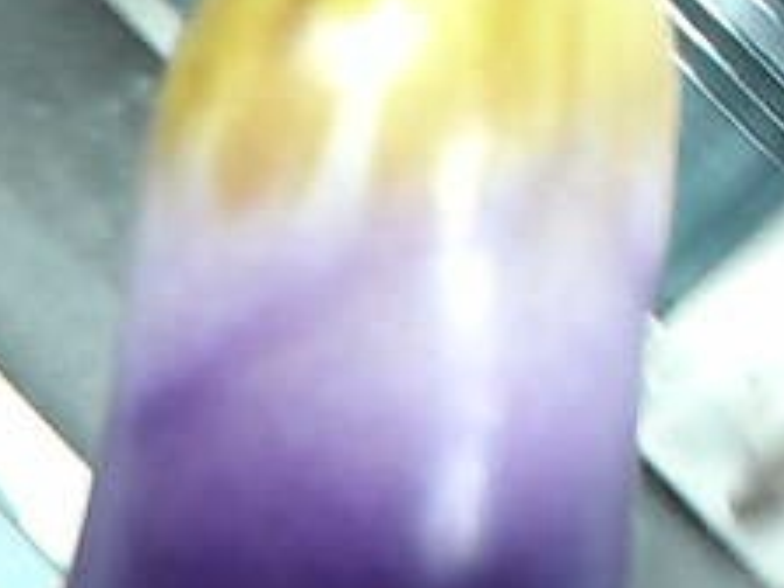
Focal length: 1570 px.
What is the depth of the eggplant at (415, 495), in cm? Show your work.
Actual size ~ 3.2 cm
Edges: (98, 473), (629, 511)
Apparent size = sqrt((629 - 98)**2 + (511 - 473)**2) = 532 px
Depth = focal length * actual size / apparent size = 1570 * 3.2 / 532 = 9.4 cm
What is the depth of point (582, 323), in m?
0.090
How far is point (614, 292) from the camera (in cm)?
9.2
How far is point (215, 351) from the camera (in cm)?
9.0
